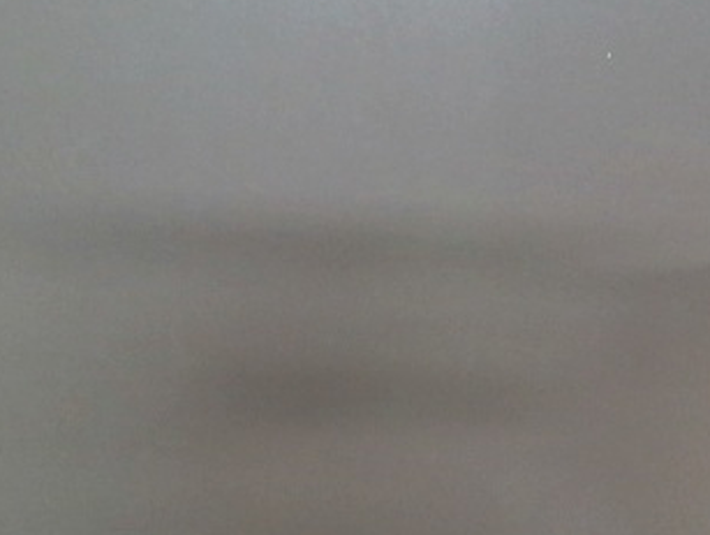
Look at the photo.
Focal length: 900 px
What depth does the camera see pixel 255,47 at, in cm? About 53.4 cm from the camera.
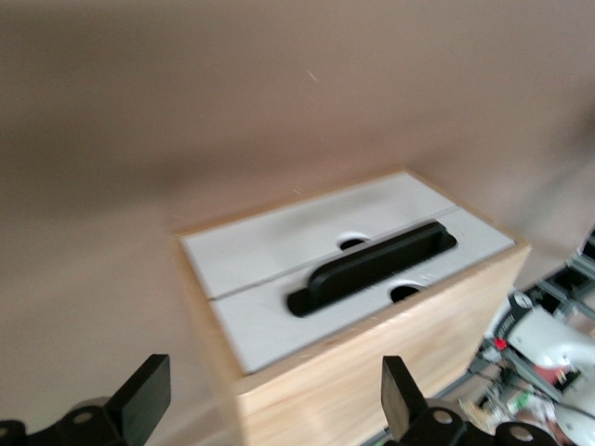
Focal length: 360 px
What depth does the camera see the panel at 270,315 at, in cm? About 31.1 cm from the camera.
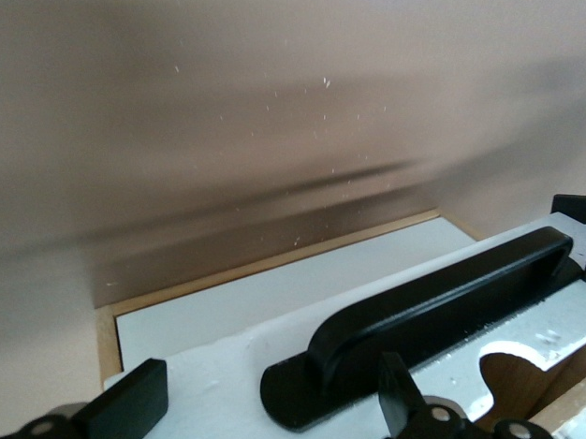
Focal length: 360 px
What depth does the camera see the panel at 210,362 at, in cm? About 15.9 cm from the camera.
